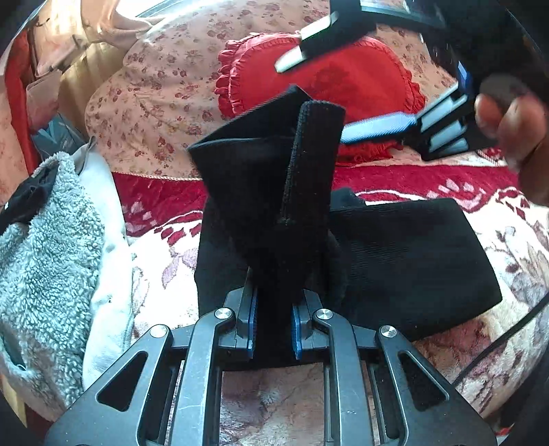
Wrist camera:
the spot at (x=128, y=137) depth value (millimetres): 477
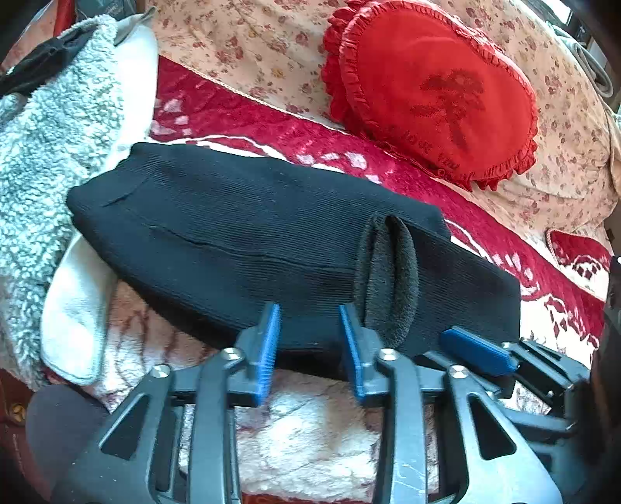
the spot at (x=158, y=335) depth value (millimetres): 134
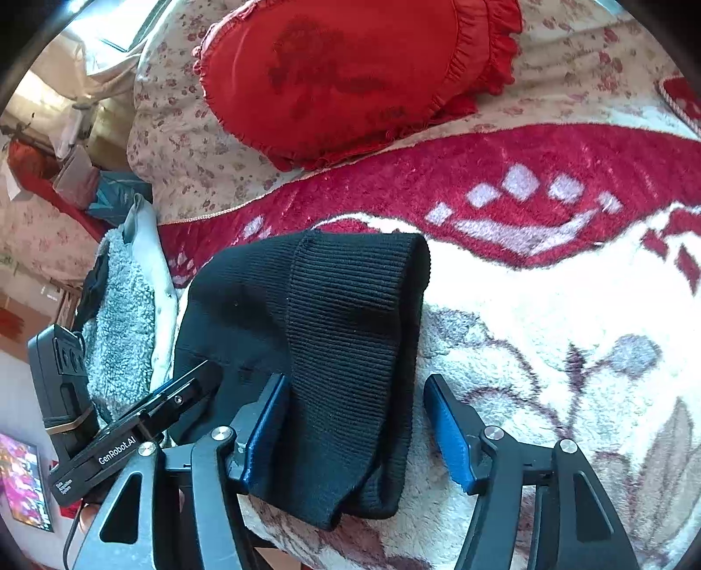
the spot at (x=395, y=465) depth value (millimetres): 94
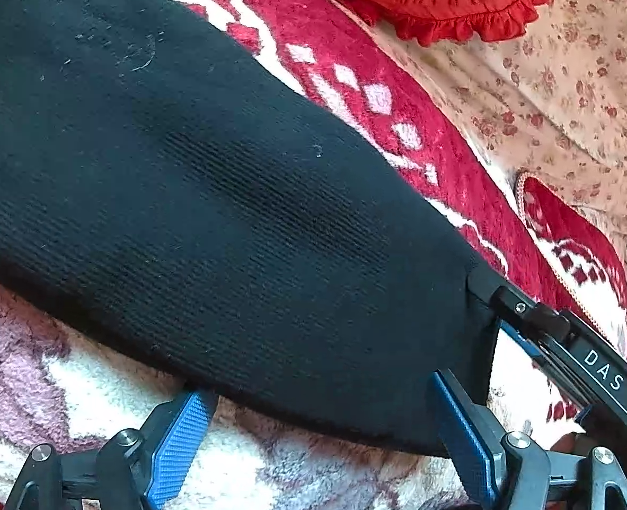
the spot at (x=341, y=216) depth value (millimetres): 126
